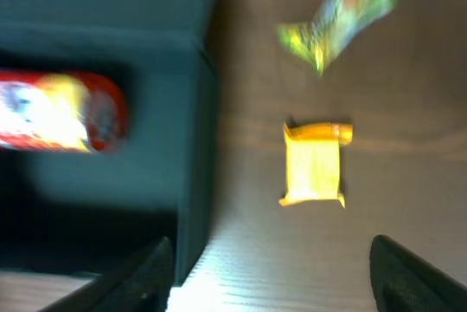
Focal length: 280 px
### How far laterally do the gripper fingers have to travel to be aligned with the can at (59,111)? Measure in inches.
My estimate is 6.3 inches to the left.

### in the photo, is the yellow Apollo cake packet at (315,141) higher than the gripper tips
Yes.

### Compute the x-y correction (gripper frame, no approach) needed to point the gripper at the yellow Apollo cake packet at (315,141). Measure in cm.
Move the gripper 4.4 centimeters to the right and 2.7 centimeters down.

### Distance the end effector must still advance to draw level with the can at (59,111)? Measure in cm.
13.5 centimeters ahead.

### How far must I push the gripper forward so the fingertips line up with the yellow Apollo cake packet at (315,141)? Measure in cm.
17.4 centimeters more.

